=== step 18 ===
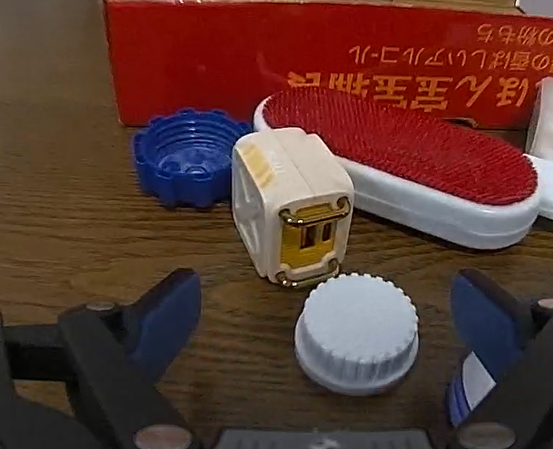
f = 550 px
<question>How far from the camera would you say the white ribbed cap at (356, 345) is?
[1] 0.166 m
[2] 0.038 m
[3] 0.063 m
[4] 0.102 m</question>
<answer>1</answer>
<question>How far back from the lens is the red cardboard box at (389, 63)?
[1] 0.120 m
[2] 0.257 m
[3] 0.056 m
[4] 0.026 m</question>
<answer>2</answer>
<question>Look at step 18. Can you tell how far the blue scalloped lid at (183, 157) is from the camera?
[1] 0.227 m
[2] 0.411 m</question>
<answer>1</answer>
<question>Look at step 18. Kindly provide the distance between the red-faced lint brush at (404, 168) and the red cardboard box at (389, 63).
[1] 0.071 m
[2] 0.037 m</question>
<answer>1</answer>
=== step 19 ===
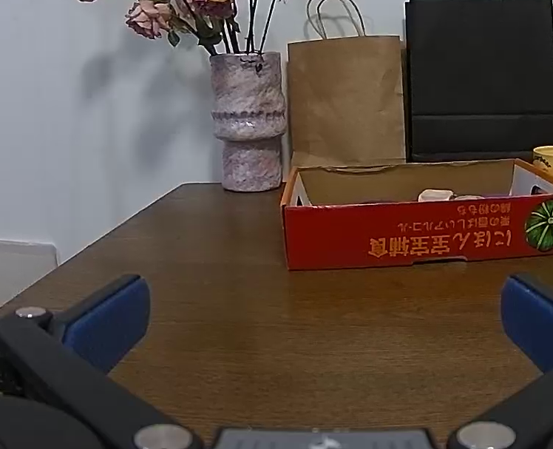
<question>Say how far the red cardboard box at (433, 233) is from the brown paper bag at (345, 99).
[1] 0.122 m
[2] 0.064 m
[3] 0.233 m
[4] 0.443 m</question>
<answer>4</answer>
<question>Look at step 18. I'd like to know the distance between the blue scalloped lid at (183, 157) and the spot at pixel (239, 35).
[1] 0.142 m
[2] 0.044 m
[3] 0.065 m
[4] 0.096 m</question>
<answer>3</answer>
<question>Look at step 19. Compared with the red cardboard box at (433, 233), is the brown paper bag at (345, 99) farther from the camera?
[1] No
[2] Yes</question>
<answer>2</answer>
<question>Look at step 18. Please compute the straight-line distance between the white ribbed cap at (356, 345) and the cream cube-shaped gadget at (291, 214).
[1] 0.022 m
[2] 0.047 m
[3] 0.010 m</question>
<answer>2</answer>
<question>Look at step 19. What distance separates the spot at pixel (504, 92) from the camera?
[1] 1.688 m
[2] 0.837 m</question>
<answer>2</answer>
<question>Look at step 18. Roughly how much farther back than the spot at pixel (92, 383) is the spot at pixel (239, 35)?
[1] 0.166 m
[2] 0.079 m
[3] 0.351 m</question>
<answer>1</answer>
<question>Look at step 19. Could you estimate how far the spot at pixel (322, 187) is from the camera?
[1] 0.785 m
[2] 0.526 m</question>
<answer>1</answer>
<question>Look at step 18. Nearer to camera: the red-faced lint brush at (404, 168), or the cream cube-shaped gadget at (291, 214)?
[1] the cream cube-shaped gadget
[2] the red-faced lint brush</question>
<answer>1</answer>
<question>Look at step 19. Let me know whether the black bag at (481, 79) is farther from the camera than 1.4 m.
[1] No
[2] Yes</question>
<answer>1</answer>
